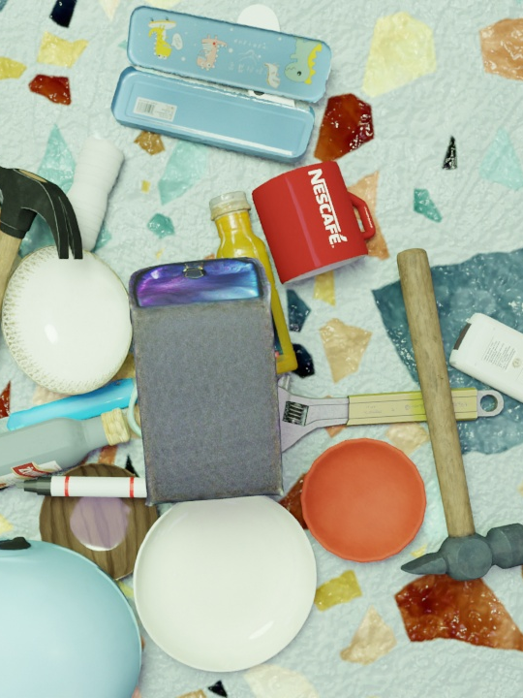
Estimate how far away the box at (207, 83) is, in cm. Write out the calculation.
Endpoints: (126, 50), (324, 92)
Real size ≈ 20.4 cm
Size in pixels = √((324 - 126)² + (92 - 50)²) = 202 px
Focal length ≈ 890 px
Depth = focal length · real size / size in pixels = 890 · 20.4 / 202 = 89.9 cm
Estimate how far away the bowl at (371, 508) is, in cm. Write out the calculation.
Endpoints: (300, 500), (425, 500)
Real size ≈ 12.5 cm
Size in pixels = 425 - 300 = 125 px
Depth = focal length · real size / size in pixels = 890 · 12.5 / 125 = 89.0 cm
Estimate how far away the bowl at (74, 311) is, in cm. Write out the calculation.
Endpoints: (52, 245), (53, 392)
Real size ≈ 14.5 cm
Size in pixels = √((53 - 52)² + (392 - 245)²) = 147 px
Depth = focal length · real size / size in pixels = 890 · 14.5 / 147 = 87.8 cm
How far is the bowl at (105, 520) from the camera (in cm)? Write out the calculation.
Endpoints: (45, 496), (139, 547)
Real size ≈ 10.9 cm
Size in pixels = √((139 - 45)² + (547 - 496)²) = 107 px
Depth = focal length · real size / size in pixels = 890 · 10.9 / 107 = 90.7 cm
